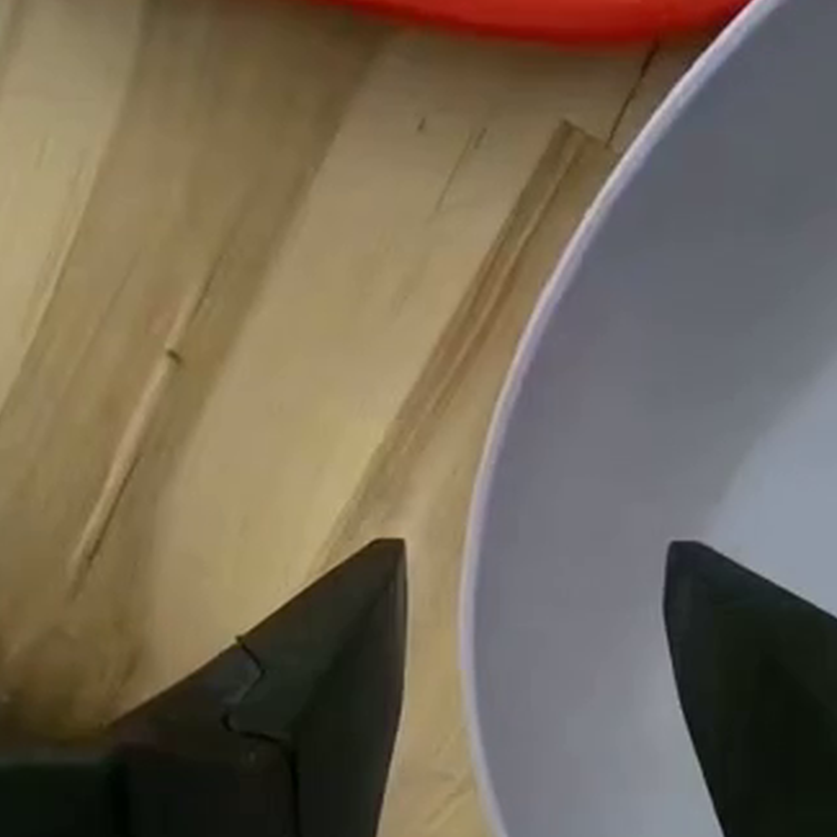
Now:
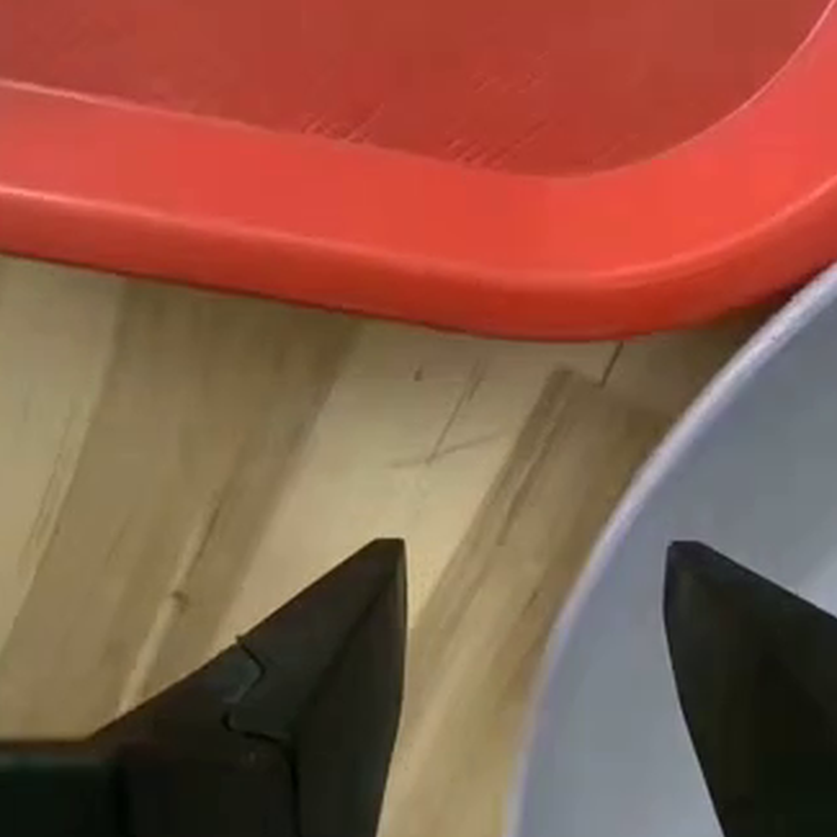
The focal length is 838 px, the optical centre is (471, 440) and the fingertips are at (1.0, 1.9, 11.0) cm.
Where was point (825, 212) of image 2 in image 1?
out of view
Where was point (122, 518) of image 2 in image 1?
[125, 267]
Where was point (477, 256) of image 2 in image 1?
out of view
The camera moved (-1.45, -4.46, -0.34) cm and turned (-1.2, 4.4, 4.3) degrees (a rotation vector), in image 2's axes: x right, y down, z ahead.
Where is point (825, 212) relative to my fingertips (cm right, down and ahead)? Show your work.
Match in image 1: out of view, so can't triangulate
Estimated depth ≈ 11.6 cm
Right of the camera = (x - centre x) * depth / focal length = (825 - 471) * 11.6 / 838 = 4.9 cm
Down from the camera = (y - centre y) * depth / focal length = (212 - 440) * 11.6 / 838 = -3.2 cm
From the fingertips = (right, down, depth) - fingertips = (4.9, -3.2, 11.6) - (1.0, 1.9, 11.0) = (3.9, -5.1, 0.6) cm
If I closed now, would that point be between the fingertips? no
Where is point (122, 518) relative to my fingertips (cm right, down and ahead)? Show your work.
Match in image 1: (125, 267)
Lens distortion: small
Corrected for the turn = (125, 267) rotated by (1.2, -4.4, -4.3) degrees = (32, 272)
Shift in y = 272 - 518 = -246 px
Pixels from centre = 272 - 440 = -168 px
Depth = (focal length * move down - pixels from centre * move ahead) / shift = (838 * (-4.46) - (-168) * (-0.34)) / (-246) = (-3737.48 - 57.12) / (-246) = -3794.6 / (-246) = 15.4 cm
Right of the camera = (x - centre x) * depth / focal length = (122 - 471) * 15.4 / 838 = -6.4 cm
Down from the camera = (y - centre y) * depth / focal length = (518 - 440) * 15.4 / 838 = 1.4 cm
From the fingertips = (right, down, depth) - fingertips = (-6.4, 1.4, 15.4) - (1.0, 1.9, 11.0) = (-7.4, -0.5, 4.4) cm
If I closed now, would that point be between the fingertips? no
